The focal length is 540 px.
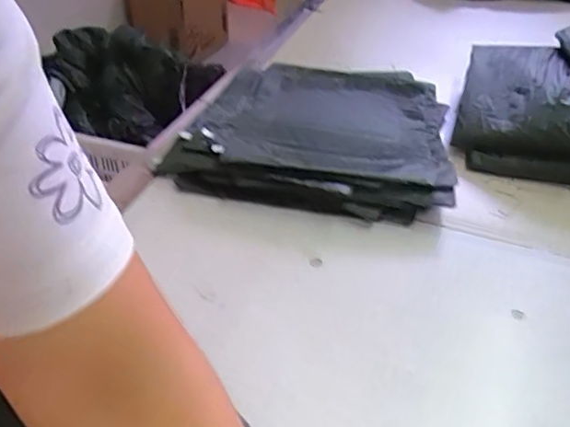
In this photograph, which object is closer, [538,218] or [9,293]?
[9,293]

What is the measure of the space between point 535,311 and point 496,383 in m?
0.125

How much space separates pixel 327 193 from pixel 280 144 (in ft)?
0.367

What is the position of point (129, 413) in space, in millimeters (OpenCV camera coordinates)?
(-71, 91, 251)

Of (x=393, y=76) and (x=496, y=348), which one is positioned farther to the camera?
(x=393, y=76)

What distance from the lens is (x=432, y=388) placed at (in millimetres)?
461

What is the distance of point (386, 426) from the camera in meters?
0.433

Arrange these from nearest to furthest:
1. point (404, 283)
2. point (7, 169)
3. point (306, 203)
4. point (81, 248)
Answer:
point (7, 169) → point (81, 248) → point (404, 283) → point (306, 203)

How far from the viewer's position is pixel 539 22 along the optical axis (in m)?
1.352

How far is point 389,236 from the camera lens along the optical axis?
639 millimetres

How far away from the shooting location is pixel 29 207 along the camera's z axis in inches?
8.44

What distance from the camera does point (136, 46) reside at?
1.830 m

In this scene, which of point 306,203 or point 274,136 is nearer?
point 306,203

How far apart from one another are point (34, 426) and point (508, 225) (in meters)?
0.574

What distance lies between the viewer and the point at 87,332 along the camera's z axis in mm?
252

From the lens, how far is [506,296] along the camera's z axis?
22.18 inches

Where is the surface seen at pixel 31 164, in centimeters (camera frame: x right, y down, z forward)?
(-9.8, -1.9, 21.6)

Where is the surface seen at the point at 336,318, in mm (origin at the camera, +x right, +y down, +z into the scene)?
(51, 104, 532)

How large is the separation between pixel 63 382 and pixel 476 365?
0.364m

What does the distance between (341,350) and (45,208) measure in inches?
13.29

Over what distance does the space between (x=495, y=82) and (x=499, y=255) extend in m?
0.312

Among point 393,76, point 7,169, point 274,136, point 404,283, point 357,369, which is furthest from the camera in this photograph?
point 393,76

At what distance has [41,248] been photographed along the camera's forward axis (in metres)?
0.218
